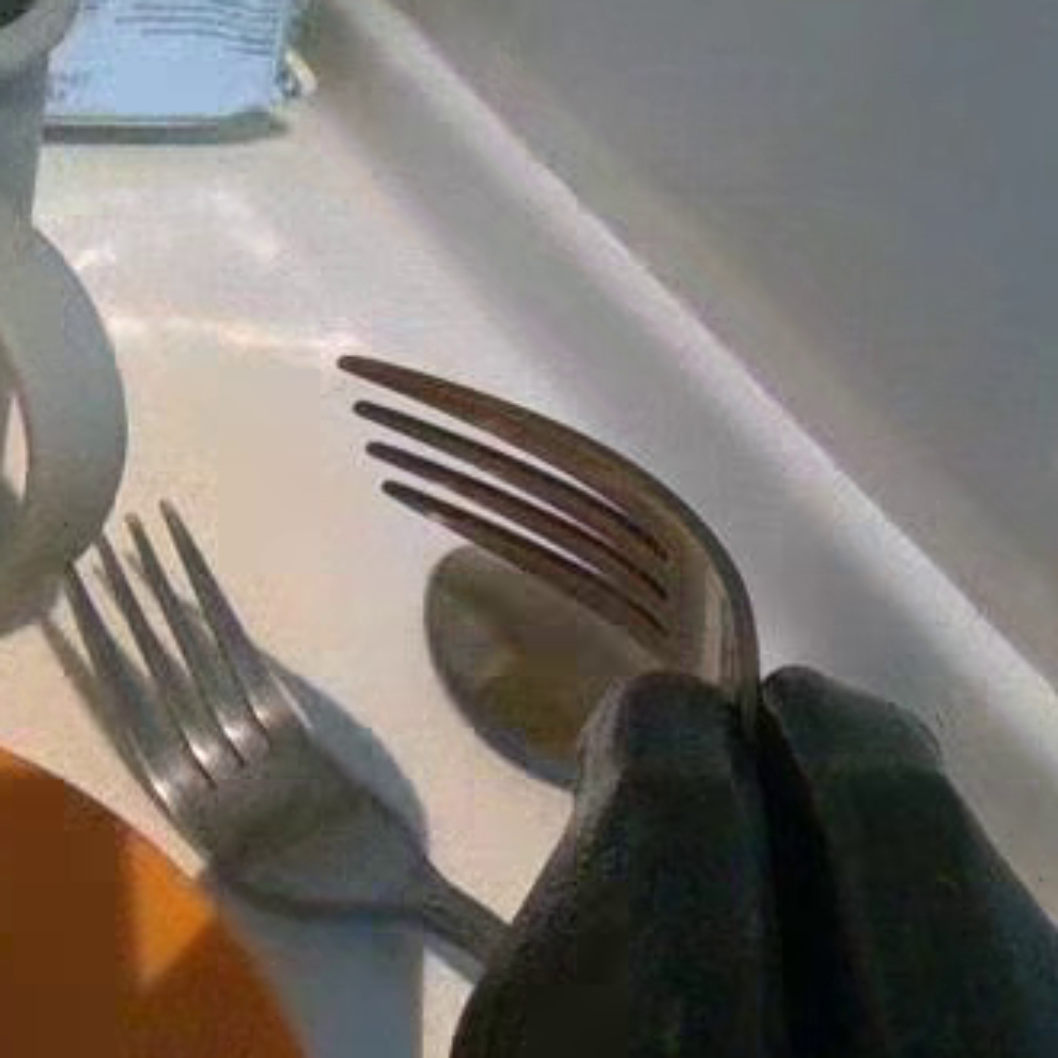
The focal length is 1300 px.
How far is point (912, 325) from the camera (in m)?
0.23
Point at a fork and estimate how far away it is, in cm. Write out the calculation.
Position in the image: (213, 729)
Opposite edges: (187, 833), (310, 735)
Size in the image = √((310 − 187)² + (833 − 735)²) = 157 px
Real size ≈ 2.3 cm
Depth = focal length × real size / size in the image = 1300 × 2.3 / 157 = 19.0 cm
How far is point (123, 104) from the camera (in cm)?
26.5
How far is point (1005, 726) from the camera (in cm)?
22.6
